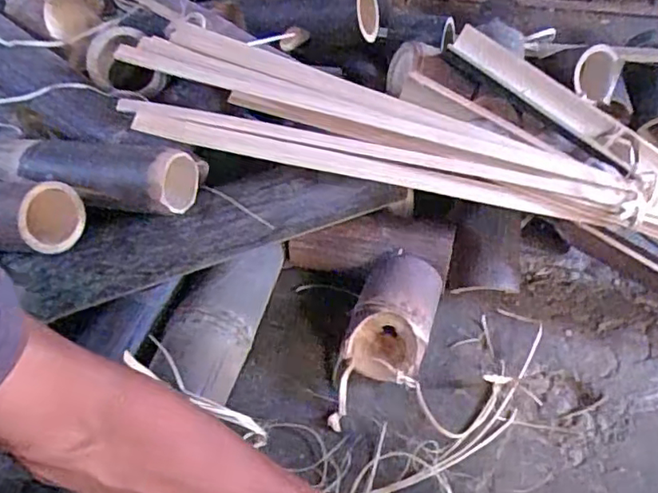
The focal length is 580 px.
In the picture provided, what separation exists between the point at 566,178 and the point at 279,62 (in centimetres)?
32.3

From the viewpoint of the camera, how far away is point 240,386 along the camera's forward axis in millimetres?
616

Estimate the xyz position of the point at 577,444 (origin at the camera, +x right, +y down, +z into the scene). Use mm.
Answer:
(245, 196, 558)

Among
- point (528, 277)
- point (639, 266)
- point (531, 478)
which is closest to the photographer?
point (531, 478)

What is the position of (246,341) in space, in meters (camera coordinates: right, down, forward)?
(-0.079, 0.092, 0.580)

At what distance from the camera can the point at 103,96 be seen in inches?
23.93

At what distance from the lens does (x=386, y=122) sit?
0.577m

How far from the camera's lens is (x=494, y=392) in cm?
58.0

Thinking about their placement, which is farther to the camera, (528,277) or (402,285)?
(528,277)

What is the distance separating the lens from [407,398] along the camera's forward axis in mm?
585

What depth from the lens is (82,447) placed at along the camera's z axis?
1.176ft

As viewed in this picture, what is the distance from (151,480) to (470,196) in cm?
38.2

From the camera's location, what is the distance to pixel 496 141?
0.590 metres

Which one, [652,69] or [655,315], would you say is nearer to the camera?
[655,315]

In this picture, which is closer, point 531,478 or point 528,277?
point 531,478

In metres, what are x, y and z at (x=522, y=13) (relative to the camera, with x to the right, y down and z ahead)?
(0.375, -0.451, 1.095)

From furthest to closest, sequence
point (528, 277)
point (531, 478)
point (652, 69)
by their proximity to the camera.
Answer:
point (652, 69), point (528, 277), point (531, 478)

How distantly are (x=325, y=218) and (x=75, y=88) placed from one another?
28.4 centimetres

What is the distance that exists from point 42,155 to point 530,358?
0.532 m

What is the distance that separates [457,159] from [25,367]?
40.6 centimetres

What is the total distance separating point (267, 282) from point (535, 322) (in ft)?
0.979

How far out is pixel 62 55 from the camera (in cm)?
66.0

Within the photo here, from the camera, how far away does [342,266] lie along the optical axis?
2.115 ft
